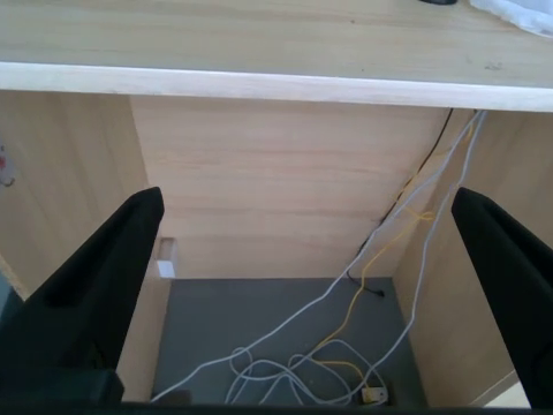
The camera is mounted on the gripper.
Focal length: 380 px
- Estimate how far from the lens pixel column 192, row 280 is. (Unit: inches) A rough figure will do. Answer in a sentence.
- Measured from the camera, pixel column 192, row 280 is 48 in away.
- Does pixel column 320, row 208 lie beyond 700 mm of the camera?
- Yes.
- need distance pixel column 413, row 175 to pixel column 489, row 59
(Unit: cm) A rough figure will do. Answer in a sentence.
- The distance from pixel column 413, row 175 to pixel column 489, row 59 is 67 cm.
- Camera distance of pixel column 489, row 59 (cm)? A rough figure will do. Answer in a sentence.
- The camera is separated from pixel column 489, row 59 by 29 cm.
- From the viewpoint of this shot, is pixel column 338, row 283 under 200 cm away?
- Yes.
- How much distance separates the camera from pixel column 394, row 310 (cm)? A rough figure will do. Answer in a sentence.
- The distance between the lens and pixel column 394, row 310 is 117 cm.
